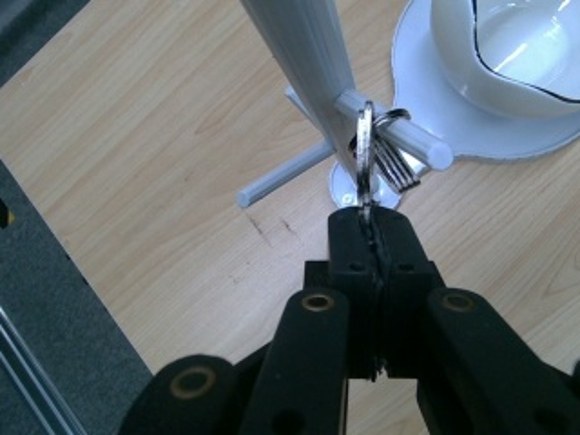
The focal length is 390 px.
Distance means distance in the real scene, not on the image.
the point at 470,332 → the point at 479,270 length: 0.249 meters
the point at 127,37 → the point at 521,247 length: 0.389 meters
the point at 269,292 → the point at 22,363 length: 1.099 meters
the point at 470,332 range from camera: 0.062 meters
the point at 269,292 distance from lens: 0.322 meters
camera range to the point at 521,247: 0.278 meters
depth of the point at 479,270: 0.283 meters
